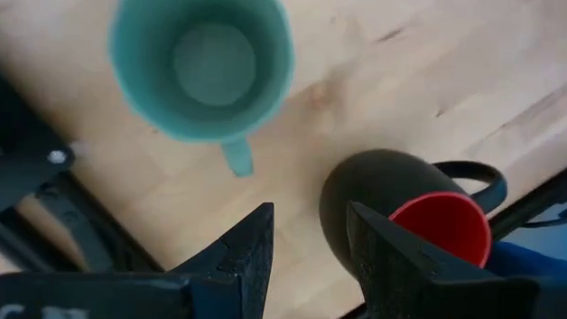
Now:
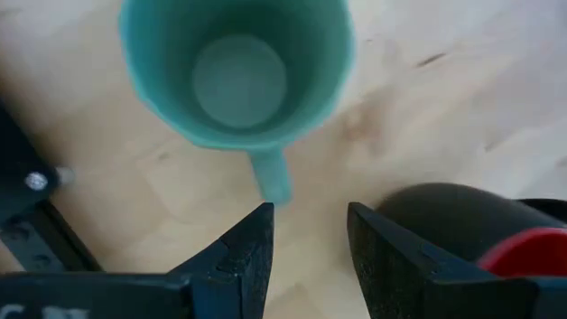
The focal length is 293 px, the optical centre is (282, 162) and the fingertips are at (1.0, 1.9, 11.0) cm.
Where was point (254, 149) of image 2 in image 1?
[223, 141]
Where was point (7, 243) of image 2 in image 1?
[42, 203]
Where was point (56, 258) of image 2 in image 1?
[81, 213]
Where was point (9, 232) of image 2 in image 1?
[42, 195]
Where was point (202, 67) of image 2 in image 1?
[182, 53]
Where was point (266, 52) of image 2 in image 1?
[238, 36]
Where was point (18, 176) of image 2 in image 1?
[41, 154]
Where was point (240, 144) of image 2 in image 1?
[211, 138]
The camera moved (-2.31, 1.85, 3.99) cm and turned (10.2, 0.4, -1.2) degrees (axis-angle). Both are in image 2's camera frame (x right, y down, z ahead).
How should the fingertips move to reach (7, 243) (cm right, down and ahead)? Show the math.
Same point in image 1: (42, 203)
Lens distortion: small
Without the rotation = (42, 203) rotated by (-10.2, -0.4, 1.2) degrees = (27, 253)
Disparity in x = 27 - 7 = 20 px
Pixels from centre = 27 - 282 = -255 px
Depth = (focal length · move right - pixels from centre · move ahead) / disparity = (293 · (-2.31) - (-255) · 3.99) / 20 = (-676.83 - (-1017.45)) / 20 = 340.62 / 20 = 17.0 cm
Right of the camera ≈ -16.1 cm
Down from the camera ≈ 4.8 cm
From the fingertips = (right, down, depth) - fingertips = (-16.1, 4.8, 17.0) - (1.0, 1.9, 11.0) = (-17.1, 2.9, 6.0) cm
Would closing now pinch that exact spot? no
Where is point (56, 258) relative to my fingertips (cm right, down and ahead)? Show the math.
Same point in image 1: (81, 213)
Lens distortion: small
Without the rotation = (81, 213) rotated by (-10.2, -0.4, 1.2) degrees = (67, 265)
Disparity in x = 67 - 56 = 11 px
Pixels from centre = 67 - 282 = -215 px
Depth = (focal length · move right - pixels from centre · move ahead) / disparity = (293 · (-2.31) - (-215) · 3.99) / 11 = (-676.83 - (-857.85)) / 11 = 181.02 / 11 = 16.5 cm
Right of the camera ≈ -12.9 cm
Down from the camera ≈ 5.5 cm
From the fingertips = (right, down, depth) - fingertips = (-12.9, 5.5, 16.5) - (1.0, 1.9, 11.0) = (-13.9, 3.6, 5.5) cm
Would closing now pinch that exact spot? no
